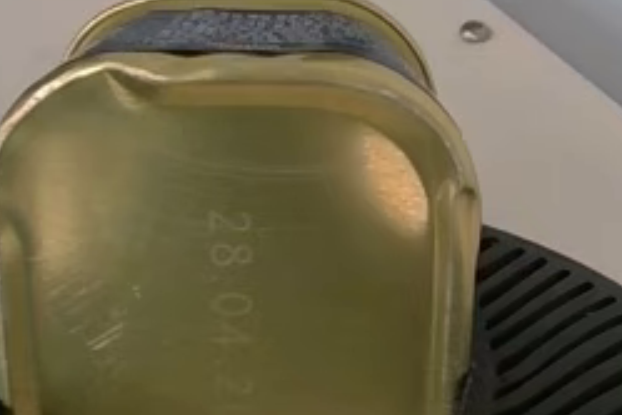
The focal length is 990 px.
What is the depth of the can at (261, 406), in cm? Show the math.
True size ≈ 4.3 cm
Endpoints: (6, 406), (453, 406)
Apparent size = 453 - 6 = 447 px
Distance from the camera = focal length * true size / apparent size = 990 * 4.3 / 447 = 9.5 cm
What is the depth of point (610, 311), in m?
0.10
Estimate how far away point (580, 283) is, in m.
0.11
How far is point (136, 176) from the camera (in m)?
0.09
